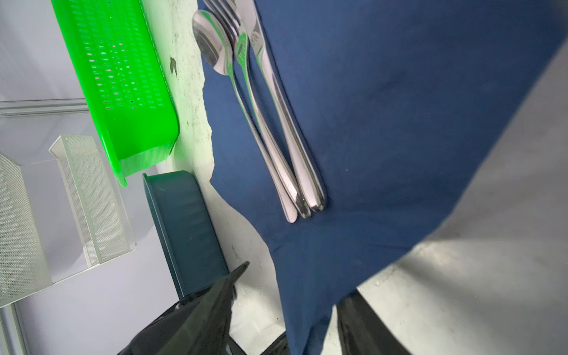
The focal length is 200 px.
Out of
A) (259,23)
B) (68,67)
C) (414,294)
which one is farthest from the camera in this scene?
(68,67)

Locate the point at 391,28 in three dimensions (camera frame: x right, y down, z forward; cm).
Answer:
(3.8, -4.6, 6.8)

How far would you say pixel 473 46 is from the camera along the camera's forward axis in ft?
0.18

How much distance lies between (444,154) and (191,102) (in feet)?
0.86

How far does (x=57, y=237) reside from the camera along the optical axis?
555 mm

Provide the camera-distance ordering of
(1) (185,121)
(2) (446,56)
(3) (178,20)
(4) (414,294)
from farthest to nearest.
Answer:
(1) (185,121) > (3) (178,20) > (4) (414,294) > (2) (446,56)

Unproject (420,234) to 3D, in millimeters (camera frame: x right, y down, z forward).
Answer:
(53, 22, 75)

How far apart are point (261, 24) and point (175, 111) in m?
0.26

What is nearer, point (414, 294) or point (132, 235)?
point (414, 294)

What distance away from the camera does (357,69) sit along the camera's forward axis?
0.08 metres

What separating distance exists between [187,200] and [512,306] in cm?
31.7

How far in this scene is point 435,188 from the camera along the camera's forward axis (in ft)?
0.22

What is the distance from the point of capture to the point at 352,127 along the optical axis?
88 mm

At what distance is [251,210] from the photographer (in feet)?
0.61

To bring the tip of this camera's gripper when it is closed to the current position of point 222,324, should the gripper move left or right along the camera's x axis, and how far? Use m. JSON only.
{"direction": "left", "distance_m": 0.023}

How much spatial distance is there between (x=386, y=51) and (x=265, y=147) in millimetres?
92

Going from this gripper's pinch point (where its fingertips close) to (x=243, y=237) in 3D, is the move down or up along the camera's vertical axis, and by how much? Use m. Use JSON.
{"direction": "down", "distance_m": 0.021}

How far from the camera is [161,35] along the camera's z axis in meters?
0.28

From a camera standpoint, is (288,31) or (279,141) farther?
(279,141)

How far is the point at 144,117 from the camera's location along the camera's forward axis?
0.28 meters

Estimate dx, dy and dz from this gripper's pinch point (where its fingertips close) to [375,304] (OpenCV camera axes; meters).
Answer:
(0.051, 0.016, 0.012)

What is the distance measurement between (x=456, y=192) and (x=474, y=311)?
0.04 meters

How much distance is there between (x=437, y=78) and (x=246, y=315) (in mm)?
338

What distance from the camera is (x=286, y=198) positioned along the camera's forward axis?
14.0 cm

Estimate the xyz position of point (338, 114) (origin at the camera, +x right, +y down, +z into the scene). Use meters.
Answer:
(0.027, -0.025, 0.092)

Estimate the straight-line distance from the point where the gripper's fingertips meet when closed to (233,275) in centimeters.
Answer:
7.7
